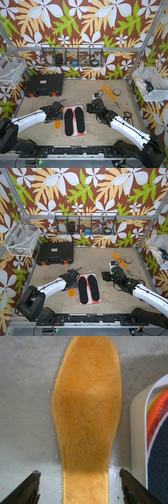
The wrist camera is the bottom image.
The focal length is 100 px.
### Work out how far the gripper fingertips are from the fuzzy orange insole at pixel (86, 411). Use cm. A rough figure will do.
The fuzzy orange insole at pixel (86, 411) is 6cm away.

